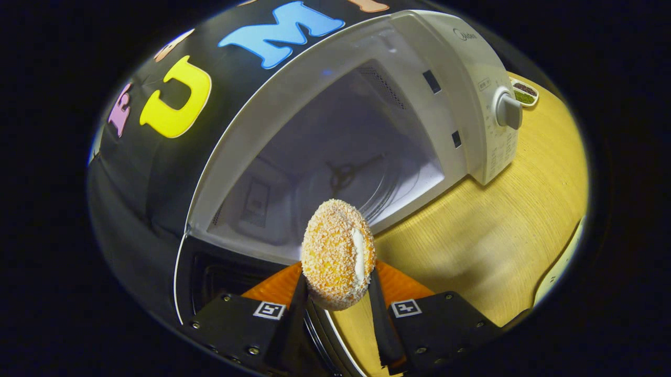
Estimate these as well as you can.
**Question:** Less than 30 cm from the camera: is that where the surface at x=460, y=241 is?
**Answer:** Yep

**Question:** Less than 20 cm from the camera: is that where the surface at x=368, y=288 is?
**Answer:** Yep

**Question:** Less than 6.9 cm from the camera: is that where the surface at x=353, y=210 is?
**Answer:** Nope

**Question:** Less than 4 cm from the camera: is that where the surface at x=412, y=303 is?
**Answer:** Nope

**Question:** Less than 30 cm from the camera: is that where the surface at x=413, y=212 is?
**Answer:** Yep

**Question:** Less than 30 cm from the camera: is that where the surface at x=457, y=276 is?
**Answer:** Yep

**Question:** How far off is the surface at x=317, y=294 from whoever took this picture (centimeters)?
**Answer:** Roughly 9.7 cm.

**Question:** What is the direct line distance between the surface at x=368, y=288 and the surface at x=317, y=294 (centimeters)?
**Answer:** Best guess: 3.6 cm.

